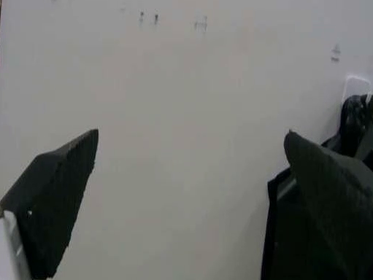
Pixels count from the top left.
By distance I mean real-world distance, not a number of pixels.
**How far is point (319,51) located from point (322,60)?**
14 millimeters

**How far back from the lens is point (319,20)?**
495 millimeters

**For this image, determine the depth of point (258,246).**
504 millimeters

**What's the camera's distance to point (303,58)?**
497 millimeters

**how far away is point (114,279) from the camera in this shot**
496 millimeters

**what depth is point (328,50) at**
497 millimeters

